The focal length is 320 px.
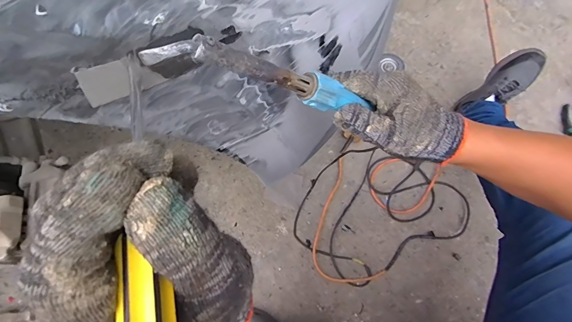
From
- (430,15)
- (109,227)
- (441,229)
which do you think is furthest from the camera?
(430,15)

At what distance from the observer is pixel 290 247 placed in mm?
822

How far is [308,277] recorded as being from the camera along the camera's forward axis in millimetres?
795

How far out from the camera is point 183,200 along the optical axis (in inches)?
4.84

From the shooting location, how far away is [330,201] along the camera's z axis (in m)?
0.863

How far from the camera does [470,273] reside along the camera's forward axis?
2.609 ft

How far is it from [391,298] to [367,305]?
6.4 cm

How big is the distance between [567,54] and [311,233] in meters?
1.085

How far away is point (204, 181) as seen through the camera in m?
0.876

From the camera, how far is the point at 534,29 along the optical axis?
1.145m

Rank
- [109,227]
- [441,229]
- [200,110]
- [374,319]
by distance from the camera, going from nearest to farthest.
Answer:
[109,227] → [200,110] → [374,319] → [441,229]

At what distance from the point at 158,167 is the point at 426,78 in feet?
3.659

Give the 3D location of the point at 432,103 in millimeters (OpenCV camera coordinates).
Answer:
(136, -53, 292)

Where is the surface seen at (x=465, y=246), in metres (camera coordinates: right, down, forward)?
(0.468, 0.222, 0.821)

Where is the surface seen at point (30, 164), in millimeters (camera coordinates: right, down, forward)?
(-378, 6, 466)

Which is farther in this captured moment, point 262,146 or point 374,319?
point 374,319

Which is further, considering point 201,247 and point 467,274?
point 467,274

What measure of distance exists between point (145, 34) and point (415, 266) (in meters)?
0.826

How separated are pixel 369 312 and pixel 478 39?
3.300 feet

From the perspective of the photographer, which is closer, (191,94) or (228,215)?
(191,94)

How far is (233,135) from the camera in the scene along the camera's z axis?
304 millimetres

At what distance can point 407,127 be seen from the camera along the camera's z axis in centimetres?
28.3

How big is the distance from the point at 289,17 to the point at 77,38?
0.148 metres
